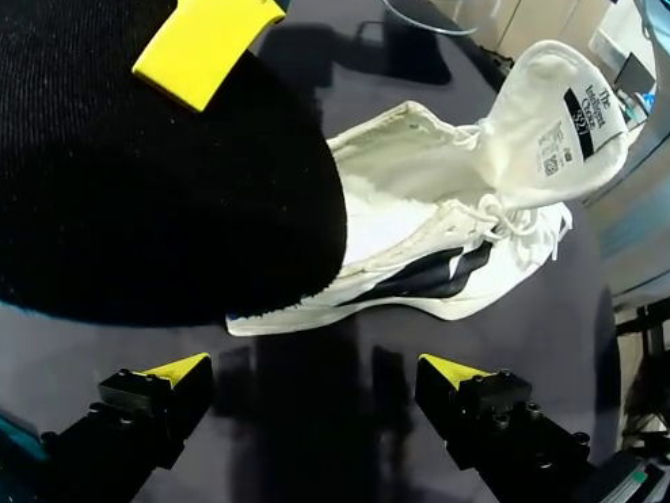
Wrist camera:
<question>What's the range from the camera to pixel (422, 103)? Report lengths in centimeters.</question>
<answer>29.1cm</answer>
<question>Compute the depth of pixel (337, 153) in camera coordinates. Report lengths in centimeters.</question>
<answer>14.0cm</answer>
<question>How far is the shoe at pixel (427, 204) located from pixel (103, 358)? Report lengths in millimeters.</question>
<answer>282mm</answer>
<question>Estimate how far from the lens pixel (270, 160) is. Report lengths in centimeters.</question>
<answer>7.4cm</answer>
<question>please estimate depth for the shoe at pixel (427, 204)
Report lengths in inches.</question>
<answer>8.1in</answer>
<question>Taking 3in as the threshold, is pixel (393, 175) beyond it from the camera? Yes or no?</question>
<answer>yes</answer>
